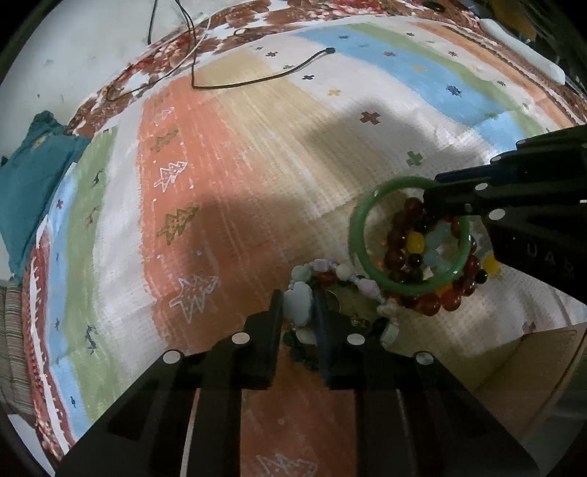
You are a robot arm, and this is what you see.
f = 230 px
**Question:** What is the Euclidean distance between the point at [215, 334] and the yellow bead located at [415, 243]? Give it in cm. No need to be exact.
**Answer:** 14

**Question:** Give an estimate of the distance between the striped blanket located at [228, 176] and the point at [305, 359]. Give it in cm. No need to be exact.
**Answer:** 15

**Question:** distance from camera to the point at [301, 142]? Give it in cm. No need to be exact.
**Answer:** 18

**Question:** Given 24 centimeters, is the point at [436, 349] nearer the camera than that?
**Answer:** Yes.

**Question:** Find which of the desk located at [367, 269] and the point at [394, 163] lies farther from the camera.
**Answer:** Not in frame.

